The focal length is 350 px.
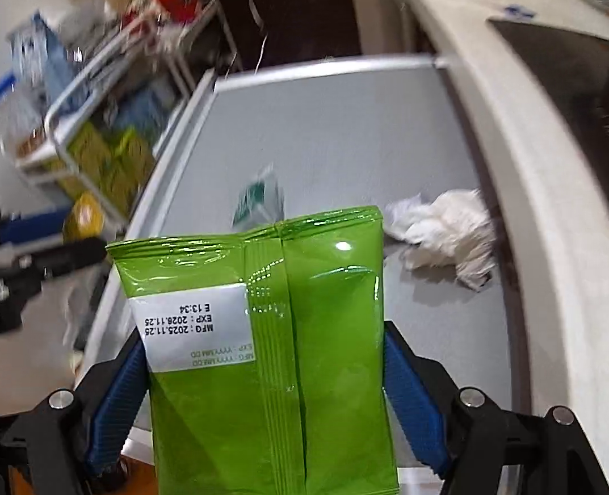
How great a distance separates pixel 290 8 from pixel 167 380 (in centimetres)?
144.1

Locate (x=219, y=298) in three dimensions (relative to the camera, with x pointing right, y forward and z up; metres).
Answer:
(-0.024, 0.099, -0.015)

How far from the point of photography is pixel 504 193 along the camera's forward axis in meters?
0.20

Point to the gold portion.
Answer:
(84, 223)

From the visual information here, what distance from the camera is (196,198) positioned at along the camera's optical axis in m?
0.39

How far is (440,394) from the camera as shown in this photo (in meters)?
0.08

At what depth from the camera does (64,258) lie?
0.480 ft

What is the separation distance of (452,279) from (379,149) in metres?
0.17

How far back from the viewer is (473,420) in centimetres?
6.6

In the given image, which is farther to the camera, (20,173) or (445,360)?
(20,173)

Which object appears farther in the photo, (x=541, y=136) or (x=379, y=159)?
(x=379, y=159)

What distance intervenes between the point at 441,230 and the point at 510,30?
24.4 cm

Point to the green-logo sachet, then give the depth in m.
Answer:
[259,197], 0.309 m

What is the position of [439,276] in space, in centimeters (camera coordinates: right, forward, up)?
(11.3, 27.8, -2.4)

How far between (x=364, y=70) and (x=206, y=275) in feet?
1.55

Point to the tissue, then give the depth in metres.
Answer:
(446, 223), 0.245 metres

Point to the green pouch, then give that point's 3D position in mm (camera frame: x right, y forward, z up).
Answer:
(267,360), at (-10, 100, -33)

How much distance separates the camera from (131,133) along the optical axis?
2.361 feet

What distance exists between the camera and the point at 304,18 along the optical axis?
1.19 meters

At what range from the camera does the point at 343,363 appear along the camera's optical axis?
0.10 meters

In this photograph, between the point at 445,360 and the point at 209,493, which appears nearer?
the point at 209,493
